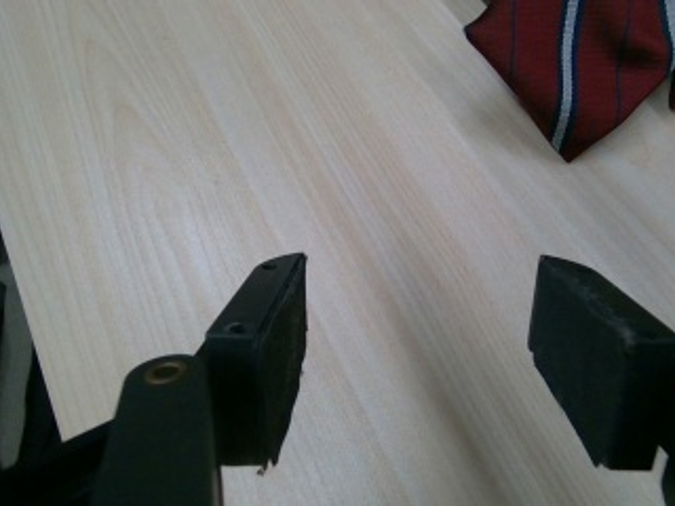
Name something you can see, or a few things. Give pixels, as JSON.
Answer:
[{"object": "striped tie", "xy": [604, 64]}]

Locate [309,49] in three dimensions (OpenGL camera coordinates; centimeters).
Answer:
(-1.2, 8.8, -20.0)

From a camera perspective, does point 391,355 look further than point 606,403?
Yes

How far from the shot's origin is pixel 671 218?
150mm

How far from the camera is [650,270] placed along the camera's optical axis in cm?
14.7

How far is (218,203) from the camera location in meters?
0.190

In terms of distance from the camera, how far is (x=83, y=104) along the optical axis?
219 millimetres

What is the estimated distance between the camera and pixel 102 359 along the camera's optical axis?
0.183 meters

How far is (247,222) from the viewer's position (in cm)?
18.5

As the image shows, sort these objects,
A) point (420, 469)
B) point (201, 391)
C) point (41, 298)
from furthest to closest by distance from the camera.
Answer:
point (41, 298)
point (420, 469)
point (201, 391)

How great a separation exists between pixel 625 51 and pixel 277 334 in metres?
0.150

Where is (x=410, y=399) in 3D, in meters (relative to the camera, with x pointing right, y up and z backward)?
(0.025, -0.050, -0.154)

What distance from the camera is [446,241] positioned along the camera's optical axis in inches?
6.52

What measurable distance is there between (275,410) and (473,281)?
0.335 feet

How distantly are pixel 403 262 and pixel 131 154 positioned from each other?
0.128 meters

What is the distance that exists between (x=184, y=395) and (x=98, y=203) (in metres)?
0.165

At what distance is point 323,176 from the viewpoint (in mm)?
183

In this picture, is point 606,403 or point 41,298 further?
point 41,298
